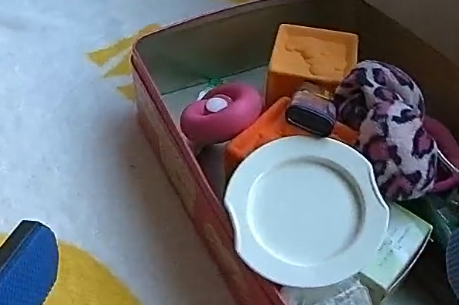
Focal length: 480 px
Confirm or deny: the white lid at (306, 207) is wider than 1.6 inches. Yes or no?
Yes
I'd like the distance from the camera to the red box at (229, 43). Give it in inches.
13.4 inches
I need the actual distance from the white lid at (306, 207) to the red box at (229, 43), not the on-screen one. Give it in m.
0.177 metres
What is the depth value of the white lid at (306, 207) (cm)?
18.8 centimetres
